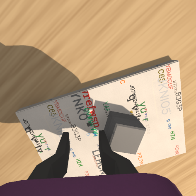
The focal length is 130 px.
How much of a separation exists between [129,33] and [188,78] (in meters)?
0.09

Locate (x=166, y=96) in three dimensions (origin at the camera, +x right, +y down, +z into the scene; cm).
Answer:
(7.5, -0.2, 14.7)

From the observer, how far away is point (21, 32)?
119mm

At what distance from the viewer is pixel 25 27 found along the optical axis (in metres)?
0.12

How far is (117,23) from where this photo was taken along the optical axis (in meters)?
0.13

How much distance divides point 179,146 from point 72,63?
6.59 inches

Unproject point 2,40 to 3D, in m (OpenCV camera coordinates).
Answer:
(-0.092, -0.055, 0.119)

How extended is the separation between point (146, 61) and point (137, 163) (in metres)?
0.13

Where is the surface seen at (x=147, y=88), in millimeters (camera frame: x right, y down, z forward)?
(52, -10, 141)

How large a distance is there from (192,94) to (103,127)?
11.4 centimetres

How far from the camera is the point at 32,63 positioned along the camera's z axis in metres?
0.13

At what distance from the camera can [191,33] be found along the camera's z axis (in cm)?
13.9

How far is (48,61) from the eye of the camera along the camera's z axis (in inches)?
5.15

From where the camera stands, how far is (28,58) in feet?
0.42

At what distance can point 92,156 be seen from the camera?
16.3 centimetres

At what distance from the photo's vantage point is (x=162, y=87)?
143 millimetres
